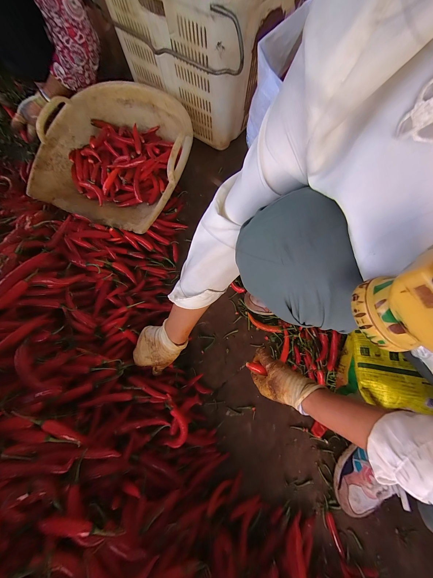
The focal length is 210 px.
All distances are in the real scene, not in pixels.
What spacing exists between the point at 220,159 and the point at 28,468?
34.66 inches

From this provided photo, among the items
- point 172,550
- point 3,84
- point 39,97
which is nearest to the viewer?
point 172,550

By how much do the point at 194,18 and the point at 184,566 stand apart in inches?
41.26

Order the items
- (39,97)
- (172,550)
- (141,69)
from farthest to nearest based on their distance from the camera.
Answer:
(141,69) → (39,97) → (172,550)

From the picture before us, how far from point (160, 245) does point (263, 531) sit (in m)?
0.725

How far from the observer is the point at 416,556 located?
1.458 feet

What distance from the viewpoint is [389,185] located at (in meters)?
0.129

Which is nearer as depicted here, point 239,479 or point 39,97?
point 239,479

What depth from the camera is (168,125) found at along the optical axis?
25.28 inches

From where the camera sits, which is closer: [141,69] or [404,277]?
[404,277]

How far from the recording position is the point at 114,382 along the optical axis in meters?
0.448

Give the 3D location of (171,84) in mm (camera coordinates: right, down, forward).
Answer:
(-135, -611, 618)

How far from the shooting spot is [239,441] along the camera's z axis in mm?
496

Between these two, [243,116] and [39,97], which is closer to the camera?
[39,97]

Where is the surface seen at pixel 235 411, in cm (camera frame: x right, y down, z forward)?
(4.7, 30.6, 51.6)

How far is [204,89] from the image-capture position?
0.581m

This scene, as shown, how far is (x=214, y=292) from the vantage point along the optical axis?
36.0 centimetres

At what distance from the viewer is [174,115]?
0.604 metres

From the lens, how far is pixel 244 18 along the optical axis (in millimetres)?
438

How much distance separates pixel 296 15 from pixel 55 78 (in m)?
0.588

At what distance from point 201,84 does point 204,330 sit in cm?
68.9

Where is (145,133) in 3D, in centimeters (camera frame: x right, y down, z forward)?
(-22.8, -49.8, 66.1)

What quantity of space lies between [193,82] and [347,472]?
105.4 cm
